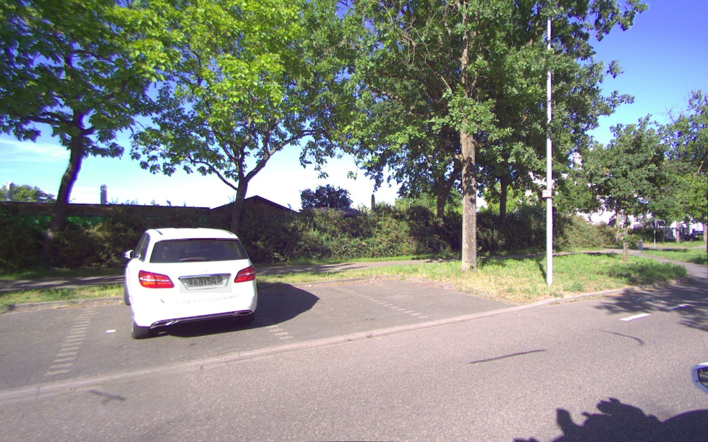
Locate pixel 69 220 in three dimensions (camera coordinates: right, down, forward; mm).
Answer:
(-9654, -95, 12211)

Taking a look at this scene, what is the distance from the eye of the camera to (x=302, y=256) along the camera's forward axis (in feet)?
50.1

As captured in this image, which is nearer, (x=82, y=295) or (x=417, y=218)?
(x=82, y=295)

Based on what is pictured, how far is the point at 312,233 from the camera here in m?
16.1

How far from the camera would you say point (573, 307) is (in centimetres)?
748

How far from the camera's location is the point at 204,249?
5317 millimetres

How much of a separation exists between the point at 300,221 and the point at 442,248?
28.1 feet

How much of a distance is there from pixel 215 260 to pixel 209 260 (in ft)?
0.25

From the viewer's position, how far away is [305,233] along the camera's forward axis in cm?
1589

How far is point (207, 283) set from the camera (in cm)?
539

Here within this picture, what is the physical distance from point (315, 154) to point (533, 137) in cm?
1204

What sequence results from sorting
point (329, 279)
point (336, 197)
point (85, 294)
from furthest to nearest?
point (336, 197) > point (329, 279) > point (85, 294)

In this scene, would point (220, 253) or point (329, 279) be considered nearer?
point (220, 253)

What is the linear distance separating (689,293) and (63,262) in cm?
1784

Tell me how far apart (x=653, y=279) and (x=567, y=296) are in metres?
4.87

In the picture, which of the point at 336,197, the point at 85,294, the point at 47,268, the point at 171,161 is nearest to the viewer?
the point at 85,294

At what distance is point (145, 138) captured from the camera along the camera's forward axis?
15.9 metres

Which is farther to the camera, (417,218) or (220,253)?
(417,218)

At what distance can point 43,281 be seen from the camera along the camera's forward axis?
911 cm

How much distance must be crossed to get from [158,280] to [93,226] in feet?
31.0

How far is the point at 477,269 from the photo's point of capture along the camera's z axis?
10.4 metres

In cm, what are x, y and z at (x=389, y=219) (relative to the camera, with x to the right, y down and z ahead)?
(174, -22, 1922)

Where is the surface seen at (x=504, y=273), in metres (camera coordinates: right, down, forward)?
(4.31, 1.39, 10.60)
